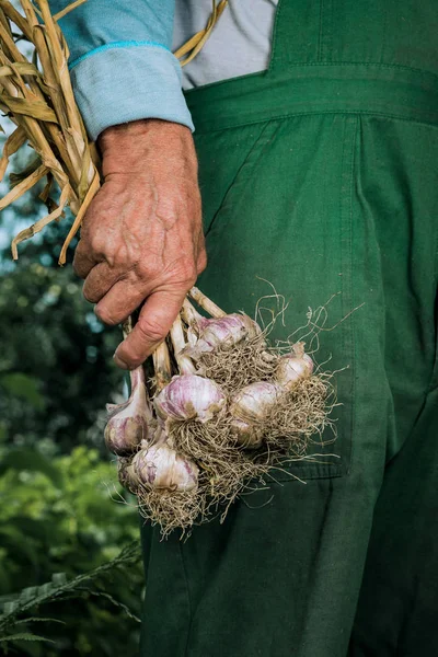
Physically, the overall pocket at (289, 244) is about 36 centimetres in length.
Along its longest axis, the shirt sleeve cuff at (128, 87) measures 11 centimetres.
